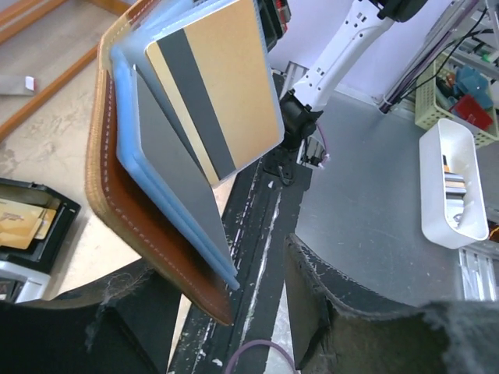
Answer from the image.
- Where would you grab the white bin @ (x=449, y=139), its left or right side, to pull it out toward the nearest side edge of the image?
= right
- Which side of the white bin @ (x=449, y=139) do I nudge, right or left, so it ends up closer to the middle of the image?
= right
